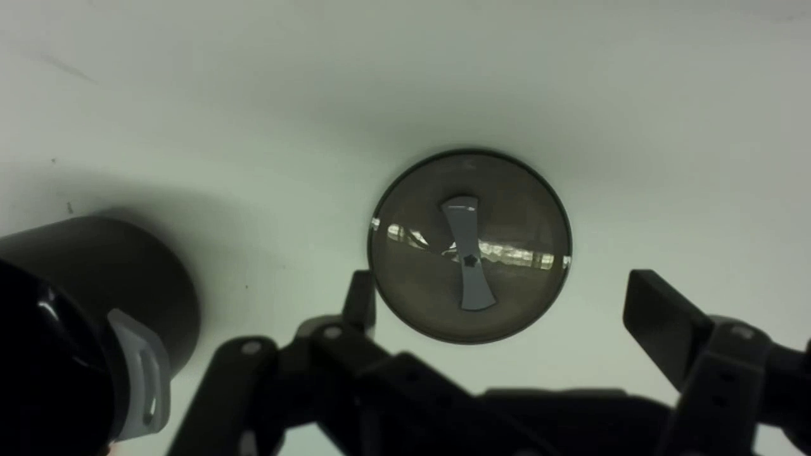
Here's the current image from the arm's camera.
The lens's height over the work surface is 0.255 m.
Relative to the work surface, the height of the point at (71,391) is 0.030 m.
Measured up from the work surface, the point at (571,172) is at 0.000 m.
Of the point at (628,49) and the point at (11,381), the point at (11,381) is higher.
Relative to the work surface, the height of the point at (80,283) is 0.077 m.
